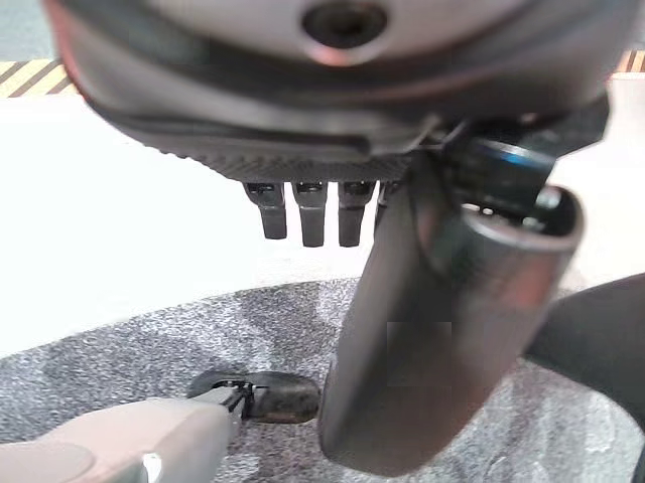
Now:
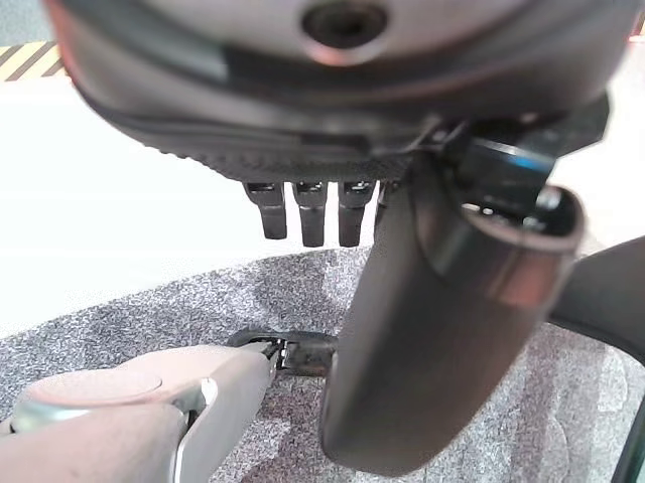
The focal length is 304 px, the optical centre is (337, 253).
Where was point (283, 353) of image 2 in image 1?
[250, 400]
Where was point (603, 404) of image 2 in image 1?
[590, 445]
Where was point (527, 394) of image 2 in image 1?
[513, 438]
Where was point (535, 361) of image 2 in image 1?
[520, 401]
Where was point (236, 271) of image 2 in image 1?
[204, 305]
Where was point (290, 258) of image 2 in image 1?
[264, 291]
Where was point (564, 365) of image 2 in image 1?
[550, 405]
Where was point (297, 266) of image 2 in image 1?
[271, 300]
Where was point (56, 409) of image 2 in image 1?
out of view
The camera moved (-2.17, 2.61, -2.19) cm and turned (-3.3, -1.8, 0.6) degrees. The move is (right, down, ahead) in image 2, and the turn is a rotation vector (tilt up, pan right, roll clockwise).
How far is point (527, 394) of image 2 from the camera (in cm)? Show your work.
Same point in image 1: (513, 438)
Lens distortion: small
With the camera's turn undone = (513, 438) rotated by (3.3, 1.8, -0.6) degrees = (522, 416)
Disparity in y = 416 - 394 = 22 px
Pixels from centre = 416 - 253 = 163 px
Depth = (focal length × move down - pixels from centre × move ahead) / disparity = (304 × 2.61 - 163 × (-2.19)) / 22 = (793.44 - (-356.97)) / 22 = 1150.41 / 22 = 52.3 cm
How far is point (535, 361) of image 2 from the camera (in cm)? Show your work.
Same point in image 1: (520, 401)
Lens distortion: small
With the camera's turn undone = (520, 401) rotated by (3.3, 1.8, -0.6) degrees = (530, 381)
Disparity in y = 381 - 361 = 20 px
Pixels from centre = 381 - 253 = 128 px
Depth = (focal length × move down - pixels from centre × move ahead) / disparity = (304 × 2.61 - 128 × (-2.19)) / 20 = (793.44 - (-280.32)) / 20 = 1073.76 / 20 = 53.7 cm
